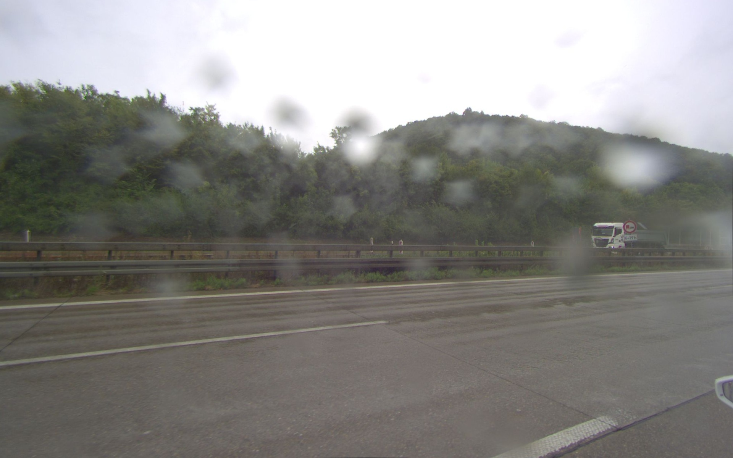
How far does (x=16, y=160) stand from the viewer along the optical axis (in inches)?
1129

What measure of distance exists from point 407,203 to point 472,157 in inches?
558

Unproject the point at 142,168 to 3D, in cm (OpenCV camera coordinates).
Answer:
(-2088, -561, 3464)

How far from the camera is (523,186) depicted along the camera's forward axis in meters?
55.4

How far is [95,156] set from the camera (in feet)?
107

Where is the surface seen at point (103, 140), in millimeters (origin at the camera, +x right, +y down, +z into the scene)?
(-22016, -7247, 31092)

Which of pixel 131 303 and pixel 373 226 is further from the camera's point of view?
pixel 373 226

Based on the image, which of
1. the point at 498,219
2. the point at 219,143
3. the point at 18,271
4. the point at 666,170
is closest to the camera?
the point at 18,271

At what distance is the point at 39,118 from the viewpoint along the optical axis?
30257mm

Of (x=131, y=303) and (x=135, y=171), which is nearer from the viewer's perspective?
(x=131, y=303)

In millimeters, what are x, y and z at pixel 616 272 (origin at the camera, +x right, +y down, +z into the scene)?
(14835, 2365, 22567)

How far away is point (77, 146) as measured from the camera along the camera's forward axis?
29.2 meters

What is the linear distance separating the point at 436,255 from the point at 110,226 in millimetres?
27520

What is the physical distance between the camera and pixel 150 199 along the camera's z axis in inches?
1235

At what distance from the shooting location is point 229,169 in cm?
3564

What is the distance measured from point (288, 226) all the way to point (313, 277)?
26157 mm

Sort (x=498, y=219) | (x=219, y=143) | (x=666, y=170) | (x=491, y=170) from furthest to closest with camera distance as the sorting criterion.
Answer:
(x=491, y=170) > (x=498, y=219) > (x=219, y=143) > (x=666, y=170)

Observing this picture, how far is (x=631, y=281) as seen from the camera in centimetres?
2174

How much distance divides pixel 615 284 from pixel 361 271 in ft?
59.0

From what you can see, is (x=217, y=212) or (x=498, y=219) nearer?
(x=217, y=212)

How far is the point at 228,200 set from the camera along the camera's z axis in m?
34.8

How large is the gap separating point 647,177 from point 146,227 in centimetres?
3514

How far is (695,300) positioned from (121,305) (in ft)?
45.6
